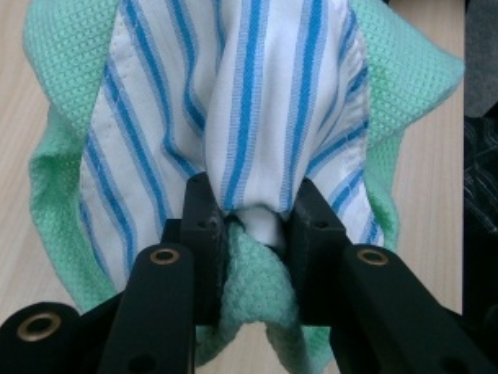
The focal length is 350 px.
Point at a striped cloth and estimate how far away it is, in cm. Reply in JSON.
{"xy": [234, 100], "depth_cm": 8.5}
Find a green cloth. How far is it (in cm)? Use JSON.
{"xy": [415, 74], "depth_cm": 11.0}
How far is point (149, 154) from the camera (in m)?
0.113
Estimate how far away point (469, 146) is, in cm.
33.8
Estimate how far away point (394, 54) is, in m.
0.106
